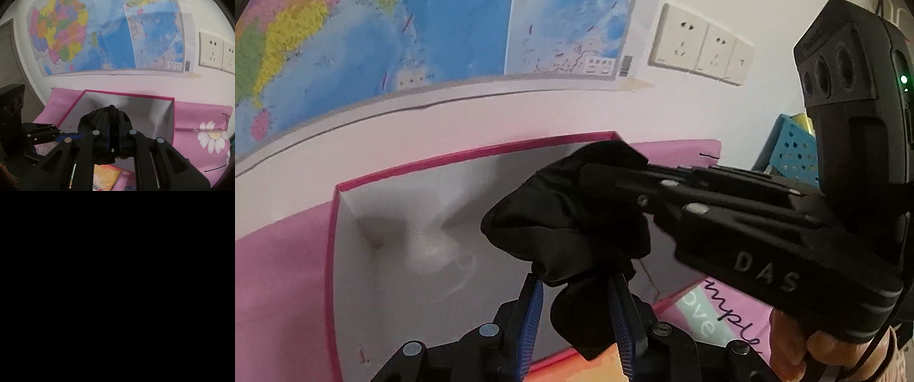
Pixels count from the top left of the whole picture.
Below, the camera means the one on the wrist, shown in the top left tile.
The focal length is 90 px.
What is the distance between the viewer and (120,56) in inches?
9.30

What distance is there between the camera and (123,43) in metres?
0.209

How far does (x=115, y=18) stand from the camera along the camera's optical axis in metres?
0.171

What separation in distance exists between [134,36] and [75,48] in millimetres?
212

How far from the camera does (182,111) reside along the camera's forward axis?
215mm

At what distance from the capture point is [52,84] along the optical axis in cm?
58.9

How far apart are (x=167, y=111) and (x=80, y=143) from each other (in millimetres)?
229

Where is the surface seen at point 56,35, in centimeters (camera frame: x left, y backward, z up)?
(24.8, -27.3, 24.7)

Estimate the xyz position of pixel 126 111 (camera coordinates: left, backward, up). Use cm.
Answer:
(-4.3, -29.4, -6.4)

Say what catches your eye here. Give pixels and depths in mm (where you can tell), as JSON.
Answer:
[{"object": "black cloth", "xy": [89, 120]}, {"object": "pink box", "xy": [129, 94], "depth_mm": 237}, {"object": "pink flowered cover", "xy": [205, 117]}]

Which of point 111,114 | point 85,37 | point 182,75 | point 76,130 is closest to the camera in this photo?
point 111,114

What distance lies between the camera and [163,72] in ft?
0.691

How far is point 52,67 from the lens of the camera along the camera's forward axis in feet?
1.448

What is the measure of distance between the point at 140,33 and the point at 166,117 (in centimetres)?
24.2

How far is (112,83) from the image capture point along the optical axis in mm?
315

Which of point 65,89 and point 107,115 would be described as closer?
point 107,115

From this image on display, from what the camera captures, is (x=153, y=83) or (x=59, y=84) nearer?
(x=153, y=83)

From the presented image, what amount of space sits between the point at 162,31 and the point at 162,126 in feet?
0.823
